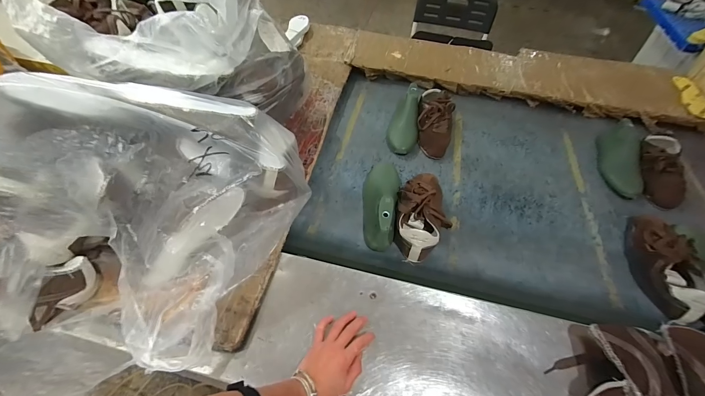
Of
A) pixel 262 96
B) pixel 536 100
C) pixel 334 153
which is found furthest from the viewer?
pixel 536 100

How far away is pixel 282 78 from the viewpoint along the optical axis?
2.309 ft

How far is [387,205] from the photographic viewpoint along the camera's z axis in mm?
629

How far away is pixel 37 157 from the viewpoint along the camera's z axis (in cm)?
43.1

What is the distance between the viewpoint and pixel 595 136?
0.86 metres

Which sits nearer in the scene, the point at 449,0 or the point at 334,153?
the point at 334,153

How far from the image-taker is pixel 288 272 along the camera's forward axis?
1.966ft

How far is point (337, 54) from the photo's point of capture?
3.424 feet

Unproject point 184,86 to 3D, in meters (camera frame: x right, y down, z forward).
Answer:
(-0.310, -0.207, 0.556)

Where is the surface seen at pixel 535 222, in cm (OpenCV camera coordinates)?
(42.4, 5.7, 69.6)

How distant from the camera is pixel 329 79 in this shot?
95.8 cm

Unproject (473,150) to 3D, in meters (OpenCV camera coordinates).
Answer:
(0.340, -0.133, 0.843)

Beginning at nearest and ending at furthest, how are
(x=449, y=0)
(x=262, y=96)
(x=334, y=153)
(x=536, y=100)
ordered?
(x=262, y=96) → (x=334, y=153) → (x=536, y=100) → (x=449, y=0)

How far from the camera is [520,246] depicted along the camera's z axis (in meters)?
0.66

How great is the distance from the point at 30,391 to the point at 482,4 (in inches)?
68.76

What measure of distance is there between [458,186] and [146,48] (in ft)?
2.37

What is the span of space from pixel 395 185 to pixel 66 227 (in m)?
0.60

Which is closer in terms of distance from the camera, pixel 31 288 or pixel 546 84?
pixel 31 288

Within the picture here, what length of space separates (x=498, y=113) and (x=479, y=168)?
25.1 cm

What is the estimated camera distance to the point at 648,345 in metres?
0.44

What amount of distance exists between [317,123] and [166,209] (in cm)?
46.7

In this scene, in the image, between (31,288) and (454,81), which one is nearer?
(31,288)

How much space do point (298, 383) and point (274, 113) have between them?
1.922 ft
